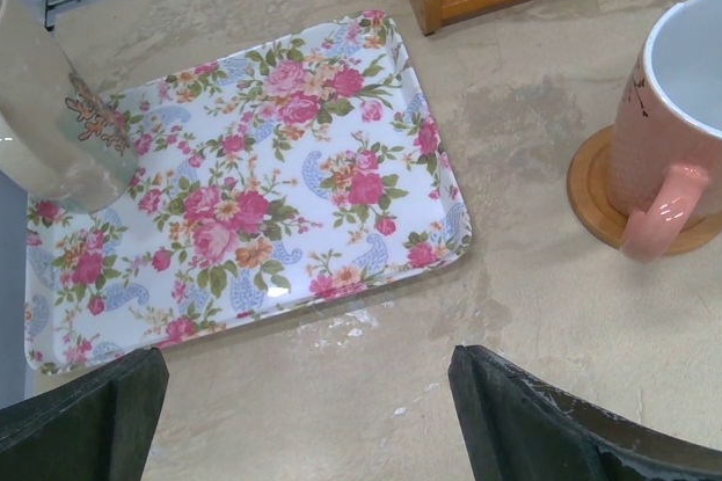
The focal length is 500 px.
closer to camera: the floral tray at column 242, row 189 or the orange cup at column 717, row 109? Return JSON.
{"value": "orange cup"}
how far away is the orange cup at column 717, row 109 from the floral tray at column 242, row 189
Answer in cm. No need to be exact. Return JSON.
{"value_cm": 28}
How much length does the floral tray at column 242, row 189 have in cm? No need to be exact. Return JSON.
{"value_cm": 30}
